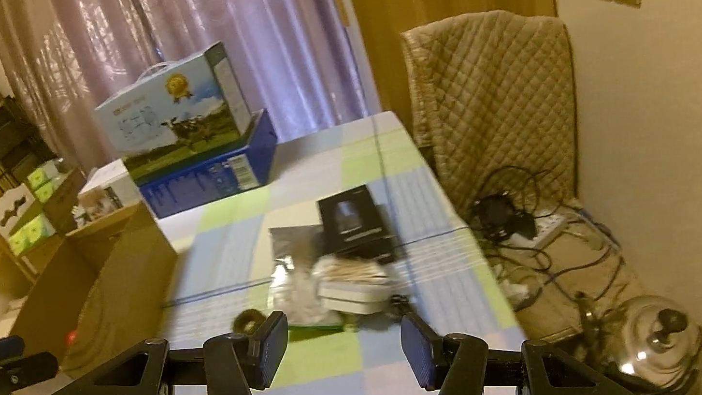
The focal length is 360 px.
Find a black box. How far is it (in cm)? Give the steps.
Location: (354, 227)
Endpoints: (323, 230), (384, 222)
Size in the image = sqrt((384 - 323)^2 + (230 - 222)^2) = 62 px
Real size: about 8.1 cm
Depth = focal length * real size / size in the image = 360 * 8.1 / 62 = 47.0 cm
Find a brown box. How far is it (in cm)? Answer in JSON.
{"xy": [104, 282], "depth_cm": 39.5}
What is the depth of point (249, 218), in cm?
64.3
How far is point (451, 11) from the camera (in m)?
0.686
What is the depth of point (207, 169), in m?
0.687
